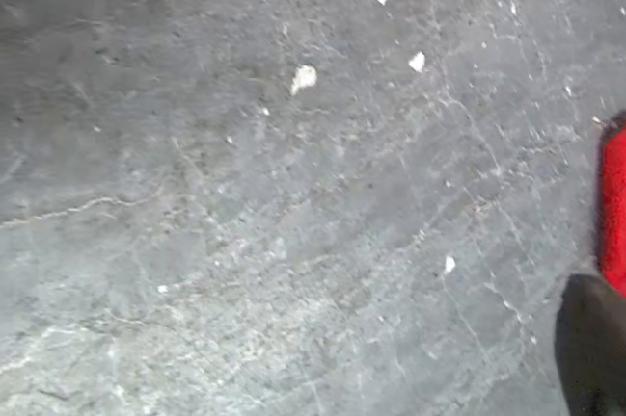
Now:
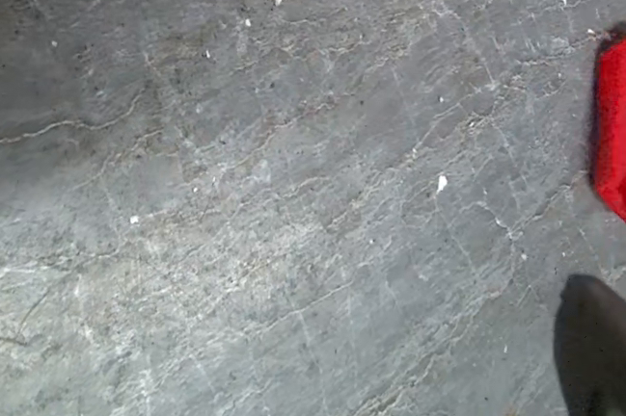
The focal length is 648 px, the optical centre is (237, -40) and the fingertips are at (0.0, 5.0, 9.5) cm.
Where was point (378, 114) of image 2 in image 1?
[386, 197]
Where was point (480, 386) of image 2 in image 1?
out of view
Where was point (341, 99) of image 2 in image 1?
[352, 182]
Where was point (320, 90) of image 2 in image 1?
[332, 173]
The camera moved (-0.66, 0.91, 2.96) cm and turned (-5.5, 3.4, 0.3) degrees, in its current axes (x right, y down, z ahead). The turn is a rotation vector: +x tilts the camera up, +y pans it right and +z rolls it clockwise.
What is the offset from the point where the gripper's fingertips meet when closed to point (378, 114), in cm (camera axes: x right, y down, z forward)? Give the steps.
In image 1: (386, 197)
Lens distortion: small
Corrected for the turn = (386, 197) rotated by (5.5, -3.4, -0.3) degrees = (343, 126)
Parallax in x = 343 - 378 = -35 px
Pixels from centre = 343 - 237 = 106 px
Depth = (focal length * move right - pixels from centre * move ahead) / parallax = (648 * (-0.66) - 106 * 2.96) / (-35) = (-427.68 - 313.76) / (-35) = -741.44 / (-35) = 21.2 cm
Right of the camera ≈ 4.6 cm
Down from the camera ≈ 4.7 cm
From the fingertips = (right, down, depth) - fingertips = (4.6, 4.7, 21.2) - (0.0, 5.0, 9.5) = (4.6, -0.3, 11.7) cm
Would closing now pinch that exact spot? no
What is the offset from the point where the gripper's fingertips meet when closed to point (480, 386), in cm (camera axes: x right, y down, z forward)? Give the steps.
In image 1: out of view, so can't triangulate
Depth by eye ≈ 23.1 cm
Right of the camera ≈ 8.7 cm
Down from the camera ≈ 14.3 cm
From the fingertips = (right, down, depth) - fingertips = (8.7, 14.3, 23.1) - (0.0, 5.0, 9.5) = (8.7, 9.3, 13.6) cm
Would closing now pinch that exact spot? no
